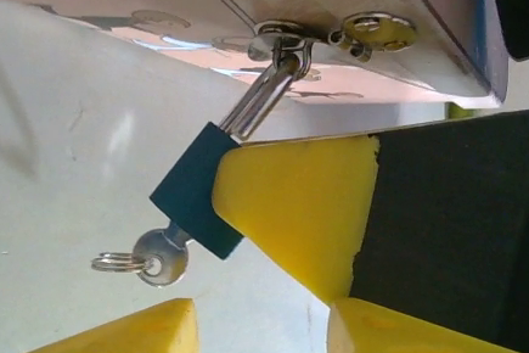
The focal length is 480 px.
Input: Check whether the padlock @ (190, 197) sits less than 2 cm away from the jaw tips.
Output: no
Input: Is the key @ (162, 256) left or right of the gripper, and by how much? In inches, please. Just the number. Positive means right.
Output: -1.0
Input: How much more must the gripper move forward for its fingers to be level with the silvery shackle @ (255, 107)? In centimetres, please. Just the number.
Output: 3.6
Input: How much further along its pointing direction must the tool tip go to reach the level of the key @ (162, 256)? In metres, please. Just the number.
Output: 0.025
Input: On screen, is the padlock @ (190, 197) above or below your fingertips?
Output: above
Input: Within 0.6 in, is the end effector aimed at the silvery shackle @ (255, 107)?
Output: no
